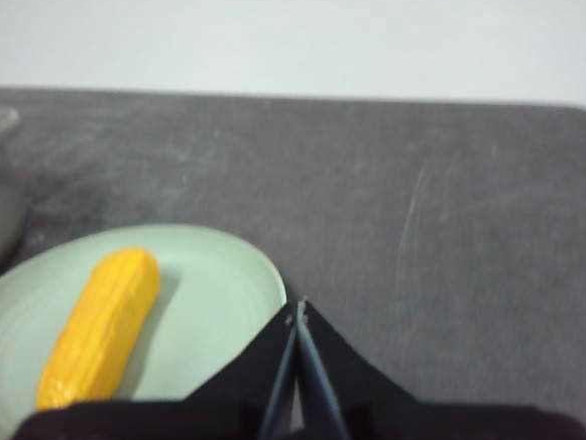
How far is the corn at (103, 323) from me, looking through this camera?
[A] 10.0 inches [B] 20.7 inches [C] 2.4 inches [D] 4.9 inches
[A]
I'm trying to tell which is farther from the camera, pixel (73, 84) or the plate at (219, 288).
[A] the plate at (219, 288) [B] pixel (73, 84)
[B]
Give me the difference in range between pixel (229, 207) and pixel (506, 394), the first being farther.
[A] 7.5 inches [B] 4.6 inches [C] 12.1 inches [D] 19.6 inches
[A]
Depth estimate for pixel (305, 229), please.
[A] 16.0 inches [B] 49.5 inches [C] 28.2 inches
[A]
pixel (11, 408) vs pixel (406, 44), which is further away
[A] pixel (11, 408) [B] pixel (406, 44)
[B]
